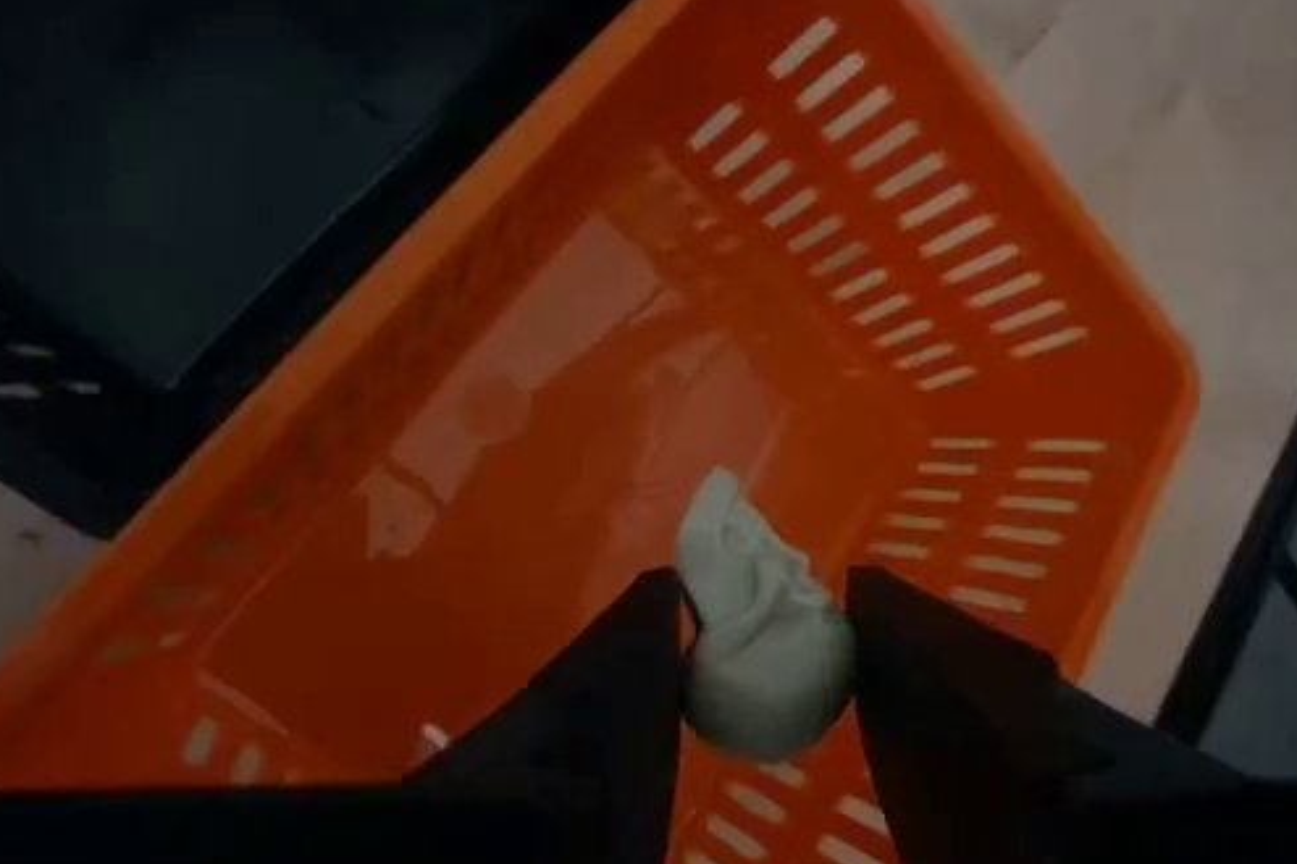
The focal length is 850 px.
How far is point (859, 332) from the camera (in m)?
0.186
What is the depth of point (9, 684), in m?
0.073
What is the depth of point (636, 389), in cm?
16.4
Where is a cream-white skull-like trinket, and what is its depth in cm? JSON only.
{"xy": [757, 639], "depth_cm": 9.3}
